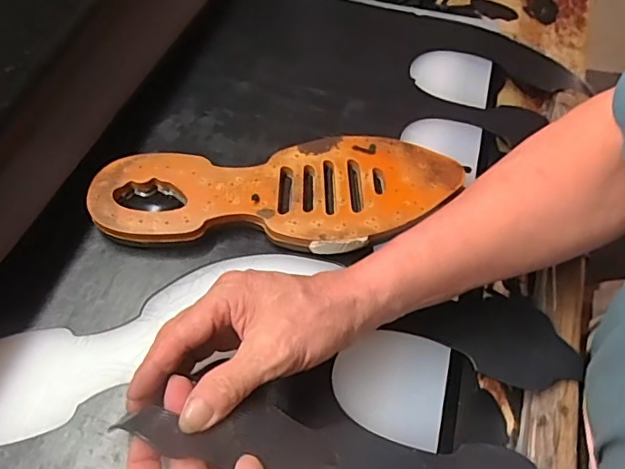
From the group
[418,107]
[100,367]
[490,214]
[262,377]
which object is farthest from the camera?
[418,107]

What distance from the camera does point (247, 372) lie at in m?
0.294

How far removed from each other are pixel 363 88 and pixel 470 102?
105mm

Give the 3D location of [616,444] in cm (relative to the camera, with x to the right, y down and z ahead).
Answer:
(18.0, 12.4, 32.4)

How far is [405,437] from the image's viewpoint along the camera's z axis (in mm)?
353

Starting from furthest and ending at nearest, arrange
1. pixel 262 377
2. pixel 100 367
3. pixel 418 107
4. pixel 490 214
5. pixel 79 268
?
1. pixel 418 107
2. pixel 79 268
3. pixel 100 367
4. pixel 490 214
5. pixel 262 377

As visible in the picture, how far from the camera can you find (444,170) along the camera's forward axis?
445 mm

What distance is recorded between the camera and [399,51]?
561 millimetres

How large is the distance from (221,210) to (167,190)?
58 millimetres

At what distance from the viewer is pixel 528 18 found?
0.645m

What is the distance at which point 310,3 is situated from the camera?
2.026ft

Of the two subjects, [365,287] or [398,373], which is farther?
[398,373]

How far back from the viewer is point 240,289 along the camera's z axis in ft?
1.045

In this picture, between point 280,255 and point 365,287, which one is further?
point 280,255

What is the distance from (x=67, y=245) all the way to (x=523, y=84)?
0.491m

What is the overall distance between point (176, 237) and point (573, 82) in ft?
1.464

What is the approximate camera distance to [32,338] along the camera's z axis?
38.5 cm

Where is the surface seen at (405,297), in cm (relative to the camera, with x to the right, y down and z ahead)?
(5.8, 3.9, 33.4)

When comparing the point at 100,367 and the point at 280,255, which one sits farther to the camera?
the point at 280,255

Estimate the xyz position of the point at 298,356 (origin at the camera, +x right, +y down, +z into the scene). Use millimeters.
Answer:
(-8, 68, 300)

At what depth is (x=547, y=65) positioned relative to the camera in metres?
0.579

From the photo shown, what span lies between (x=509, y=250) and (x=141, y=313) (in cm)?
26.4

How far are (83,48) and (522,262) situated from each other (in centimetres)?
42.3
